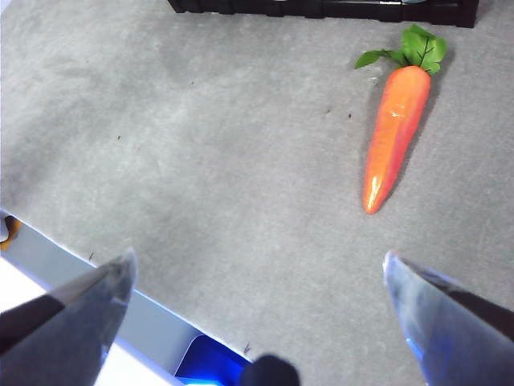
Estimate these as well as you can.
(1) What lateral and vertical jog brings the TCP onto the line toward the carrot near x=393, y=137? Round it.
Solution: 12 cm to the right and 0 cm up should do it.
